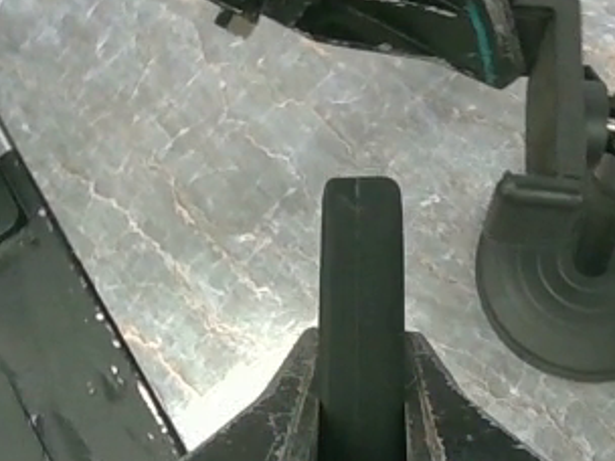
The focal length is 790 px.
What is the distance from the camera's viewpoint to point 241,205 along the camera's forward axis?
0.447 metres

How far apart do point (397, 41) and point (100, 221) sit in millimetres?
271

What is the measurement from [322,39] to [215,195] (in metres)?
0.223

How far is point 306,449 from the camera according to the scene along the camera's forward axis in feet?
0.301

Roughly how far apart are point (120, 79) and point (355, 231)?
1.338 ft

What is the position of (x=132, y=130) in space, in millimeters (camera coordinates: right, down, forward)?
(-102, -59, 478)

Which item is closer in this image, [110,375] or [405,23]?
[405,23]

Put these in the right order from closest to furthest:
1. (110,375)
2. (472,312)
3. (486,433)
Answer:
(486,433)
(472,312)
(110,375)

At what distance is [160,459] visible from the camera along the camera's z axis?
41.0 cm

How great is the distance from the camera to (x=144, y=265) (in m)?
0.448

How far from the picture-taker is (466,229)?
16.28 inches

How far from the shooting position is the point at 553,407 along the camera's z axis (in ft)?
1.233

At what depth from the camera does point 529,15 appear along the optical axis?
239 mm

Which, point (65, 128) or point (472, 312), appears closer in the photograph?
point (472, 312)

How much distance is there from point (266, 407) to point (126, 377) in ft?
1.116

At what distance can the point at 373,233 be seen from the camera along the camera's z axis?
11.1 cm

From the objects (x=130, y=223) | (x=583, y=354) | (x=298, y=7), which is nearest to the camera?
(x=298, y=7)

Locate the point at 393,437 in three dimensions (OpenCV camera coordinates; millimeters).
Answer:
(11, 27, 103)

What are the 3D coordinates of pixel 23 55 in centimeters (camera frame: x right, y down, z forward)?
(-17.7, -11.0, 51.3)

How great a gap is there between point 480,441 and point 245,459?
2.7 centimetres

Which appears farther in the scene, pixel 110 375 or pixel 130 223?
pixel 130 223

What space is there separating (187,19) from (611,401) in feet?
1.084

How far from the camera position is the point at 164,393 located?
0.422 metres
